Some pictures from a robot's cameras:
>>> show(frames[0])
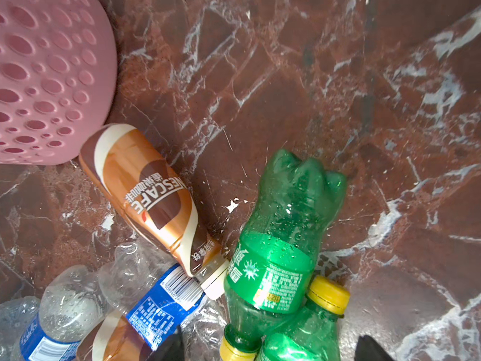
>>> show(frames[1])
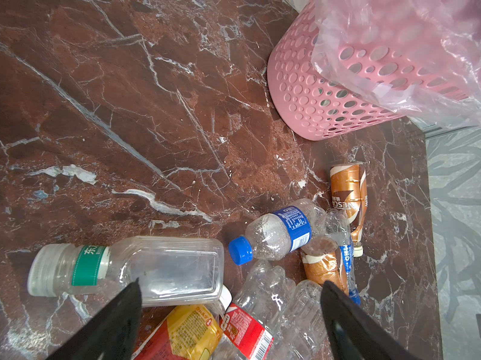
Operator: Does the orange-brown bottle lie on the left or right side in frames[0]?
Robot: Left.
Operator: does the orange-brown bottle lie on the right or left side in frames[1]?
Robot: Right.
